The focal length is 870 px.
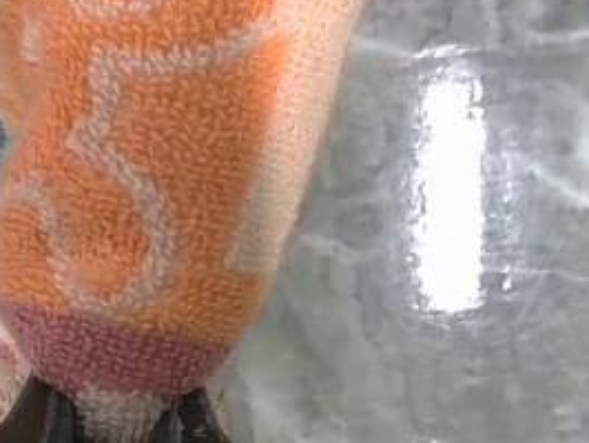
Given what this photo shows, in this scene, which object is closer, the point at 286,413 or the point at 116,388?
the point at 116,388

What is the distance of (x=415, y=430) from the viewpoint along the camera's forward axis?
0.173 meters

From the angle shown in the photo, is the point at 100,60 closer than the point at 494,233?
Yes

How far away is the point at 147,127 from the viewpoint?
0.370 ft

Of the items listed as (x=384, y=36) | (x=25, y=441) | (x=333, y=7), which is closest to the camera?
(x=25, y=441)

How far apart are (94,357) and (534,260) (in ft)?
0.287

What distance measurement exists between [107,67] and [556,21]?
3.24 inches

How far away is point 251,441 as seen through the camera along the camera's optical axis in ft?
0.562

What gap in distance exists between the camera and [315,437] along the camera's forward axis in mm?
172

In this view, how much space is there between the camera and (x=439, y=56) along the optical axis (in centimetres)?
15.6

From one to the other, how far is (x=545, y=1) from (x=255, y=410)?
0.296 ft

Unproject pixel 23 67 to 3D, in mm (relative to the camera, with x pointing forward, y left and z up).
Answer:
(117, 38, 21)

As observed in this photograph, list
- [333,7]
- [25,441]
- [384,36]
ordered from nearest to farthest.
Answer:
[25,441] < [333,7] < [384,36]

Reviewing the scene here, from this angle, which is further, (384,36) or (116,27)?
(384,36)

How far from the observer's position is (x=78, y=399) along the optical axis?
11.3 cm

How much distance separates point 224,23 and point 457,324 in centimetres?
8.1

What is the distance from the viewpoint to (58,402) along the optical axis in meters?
0.113

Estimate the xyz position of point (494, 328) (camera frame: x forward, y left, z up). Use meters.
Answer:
(0.169, -0.037, -0.020)

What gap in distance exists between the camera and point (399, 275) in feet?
0.541

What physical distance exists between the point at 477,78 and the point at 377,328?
4.9cm

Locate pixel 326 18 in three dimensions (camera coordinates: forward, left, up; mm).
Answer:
(120, -4, 27)

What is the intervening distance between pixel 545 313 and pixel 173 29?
0.094 m

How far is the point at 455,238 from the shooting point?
0.538 feet
